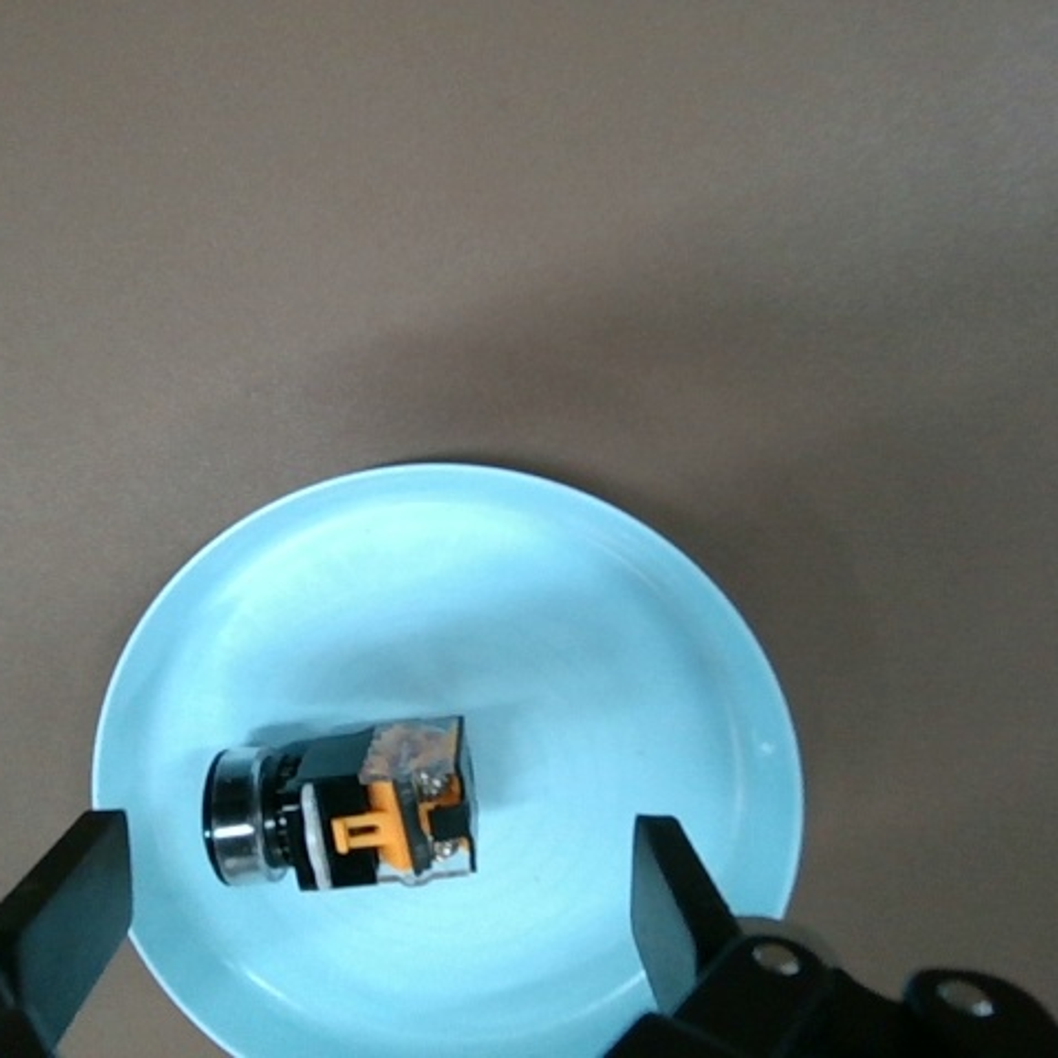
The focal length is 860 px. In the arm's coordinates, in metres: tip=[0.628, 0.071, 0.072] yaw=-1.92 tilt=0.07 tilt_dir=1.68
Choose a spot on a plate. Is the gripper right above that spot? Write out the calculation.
Plate: at (605, 620)
Where the gripper would land: (403, 777)
Offset right in the image ≈ 0.051 m
Offset up in the image ≈ 0.032 m
Image right, in the arm's axes = (cos(yaw), sin(yaw)) = (cos(-1.92), sin(-1.92)) = (-0.342, -0.940)
Image up, in the arm's axes = (-sin(yaw), cos(yaw)) = (0.940, -0.342)
Move = offset right × image right + offset up × image up = 0.051 × (-0.342, -0.940) + 0.032 × (0.940, -0.342) = (0.013, -0.059) m
Goal = tip + move = (0.628, 0.071) + (0.013, -0.059) = (0.641, 0.012) m
Distance to move = √(0.013² + (-0.059)²) = 0.060 m
Lined up (within 0.02 m)? 0.060 ≥ 0.02, so no
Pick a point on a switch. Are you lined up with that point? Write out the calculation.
Switch: at (344, 810)
Where the gripper would land: (403, 777)
Offset right in the image ≈ -0.014 m
Offset up in the image ≈ -0.007 m
Image right, in the arm's axes = (cos(yaw), sin(yaw)) = (cos(-1.92), sin(-1.92)) = (-0.342, -0.940)
Image up, in the arm's axes = (-sin(yaw), cos(yaw)) = (0.940, -0.342)
Move = offset right × image right + offset up × image up = -0.014 × (-0.342, -0.940) + (-0.007) × (0.940, -0.342) = (-0.002, 0.016) m
Goal = tip + move = (0.628, 0.071) + (-0.002, 0.016) = (0.626, 0.087) m
Distance to move = √((-0.002)² + 0.016²) = 0.016 m
Lined up (within 0.02 m)? 0.016 < 0.02, so yes
